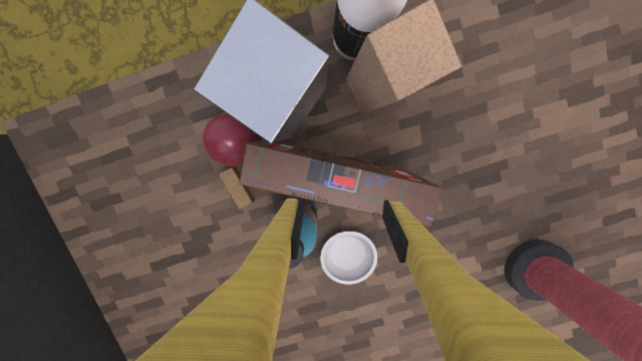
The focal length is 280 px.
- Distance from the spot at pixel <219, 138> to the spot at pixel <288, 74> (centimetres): 14.8 centimeters
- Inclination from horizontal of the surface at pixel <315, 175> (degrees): 0 deg
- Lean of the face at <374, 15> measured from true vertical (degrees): 26 deg
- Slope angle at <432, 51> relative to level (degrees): 0 deg
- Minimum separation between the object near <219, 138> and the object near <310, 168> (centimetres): 0.8 centimeters
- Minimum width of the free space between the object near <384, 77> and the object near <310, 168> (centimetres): 6.2 centimeters
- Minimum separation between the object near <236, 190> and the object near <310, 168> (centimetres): 3.4 centimeters
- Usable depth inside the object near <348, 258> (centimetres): 1.6 centimeters
